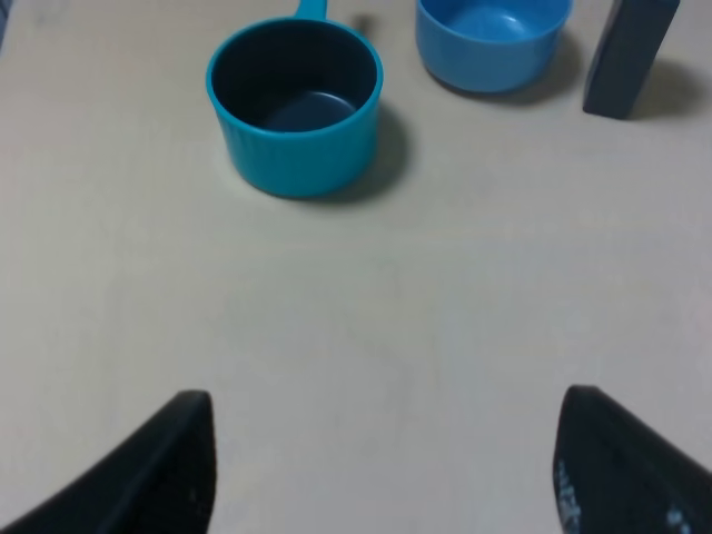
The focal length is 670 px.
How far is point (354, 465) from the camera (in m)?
0.354
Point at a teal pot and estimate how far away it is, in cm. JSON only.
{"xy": [296, 106], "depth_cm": 49.1}
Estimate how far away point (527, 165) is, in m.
0.464
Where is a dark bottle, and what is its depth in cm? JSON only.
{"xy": [631, 53], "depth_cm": 43.5}
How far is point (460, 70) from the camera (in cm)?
47.8
